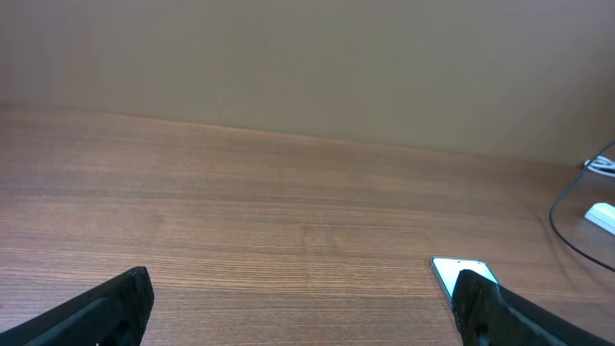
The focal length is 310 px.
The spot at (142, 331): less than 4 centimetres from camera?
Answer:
No
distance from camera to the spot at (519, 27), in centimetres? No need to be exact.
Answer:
Approximately 57 centimetres.
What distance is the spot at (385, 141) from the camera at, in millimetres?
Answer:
About 666 millimetres from the camera.
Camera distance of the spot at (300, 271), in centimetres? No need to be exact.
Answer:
It's 33 centimetres away.
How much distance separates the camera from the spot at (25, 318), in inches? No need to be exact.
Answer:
Somewhere near 9 inches.
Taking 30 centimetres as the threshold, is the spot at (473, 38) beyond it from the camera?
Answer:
Yes
